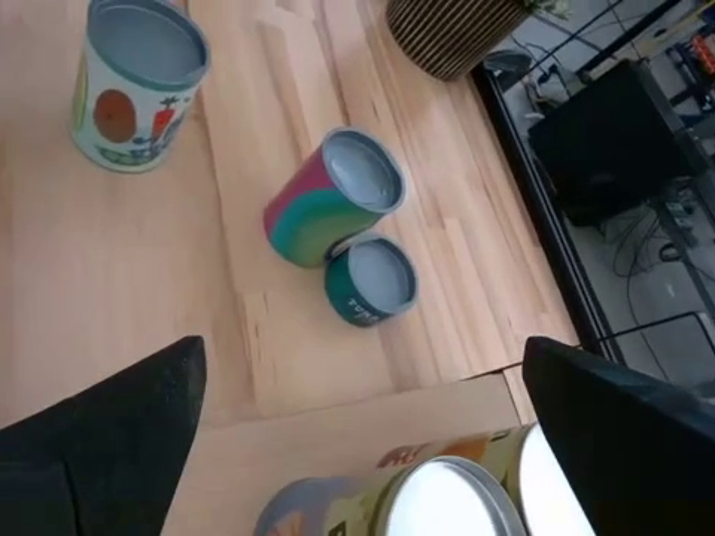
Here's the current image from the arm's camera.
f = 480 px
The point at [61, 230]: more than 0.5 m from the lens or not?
nope

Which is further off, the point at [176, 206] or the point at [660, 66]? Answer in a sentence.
It would be the point at [660, 66].

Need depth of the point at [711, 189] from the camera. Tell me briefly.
Depth: 2.392 m.

